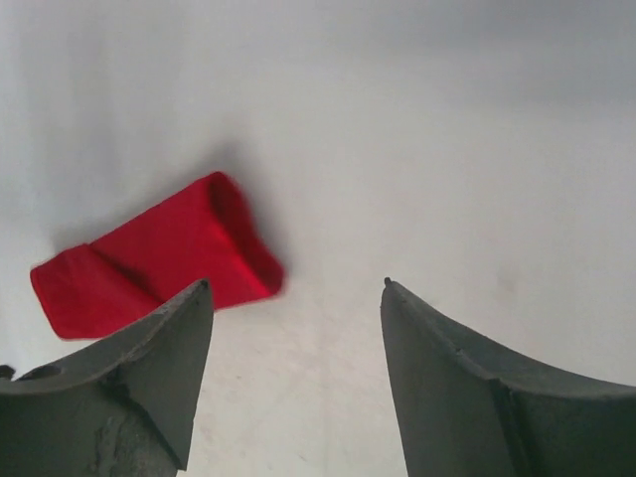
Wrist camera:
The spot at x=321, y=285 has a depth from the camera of 28 centimetres.
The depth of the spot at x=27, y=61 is 37 centimetres.
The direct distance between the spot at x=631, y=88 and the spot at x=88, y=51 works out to 36 centimetres.
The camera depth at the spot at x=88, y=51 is 33 centimetres.
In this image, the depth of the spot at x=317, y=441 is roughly 31 centimetres.
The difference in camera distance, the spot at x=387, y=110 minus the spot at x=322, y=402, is -6 centimetres.
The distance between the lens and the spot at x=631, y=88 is 19 centimetres.
